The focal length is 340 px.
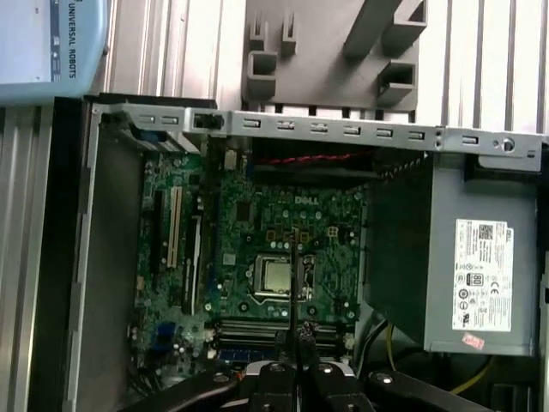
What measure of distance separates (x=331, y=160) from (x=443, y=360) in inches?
11.80

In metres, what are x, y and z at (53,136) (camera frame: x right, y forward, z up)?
(-0.142, 0.217, 0.048)

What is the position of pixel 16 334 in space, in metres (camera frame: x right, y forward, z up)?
(-0.286, 0.375, -0.138)

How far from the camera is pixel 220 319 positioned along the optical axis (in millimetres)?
371

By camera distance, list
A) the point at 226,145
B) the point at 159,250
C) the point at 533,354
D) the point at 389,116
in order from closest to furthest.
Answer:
the point at 533,354 < the point at 226,145 < the point at 159,250 < the point at 389,116

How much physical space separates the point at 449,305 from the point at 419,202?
77mm

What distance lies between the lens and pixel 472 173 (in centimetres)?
23.3

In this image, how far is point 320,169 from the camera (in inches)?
9.31

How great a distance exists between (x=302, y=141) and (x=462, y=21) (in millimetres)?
328

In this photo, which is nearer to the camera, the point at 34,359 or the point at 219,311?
the point at 34,359

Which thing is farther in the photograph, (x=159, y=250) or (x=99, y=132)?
(x=159, y=250)

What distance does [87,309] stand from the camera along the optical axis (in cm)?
23.4

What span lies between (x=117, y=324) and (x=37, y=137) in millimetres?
236

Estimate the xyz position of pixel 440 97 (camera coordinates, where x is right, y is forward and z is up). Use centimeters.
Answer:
(20.0, 40.4, 13.6)

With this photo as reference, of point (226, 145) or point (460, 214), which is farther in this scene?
point (226, 145)

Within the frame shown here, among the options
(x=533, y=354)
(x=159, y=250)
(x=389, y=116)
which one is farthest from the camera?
(x=389, y=116)

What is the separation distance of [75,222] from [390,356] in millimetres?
312

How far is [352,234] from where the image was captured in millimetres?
374

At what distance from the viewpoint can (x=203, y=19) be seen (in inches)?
15.68

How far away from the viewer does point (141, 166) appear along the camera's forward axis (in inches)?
14.51

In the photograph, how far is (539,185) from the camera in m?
0.233

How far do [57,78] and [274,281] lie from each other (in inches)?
12.37

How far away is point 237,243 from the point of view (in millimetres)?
375
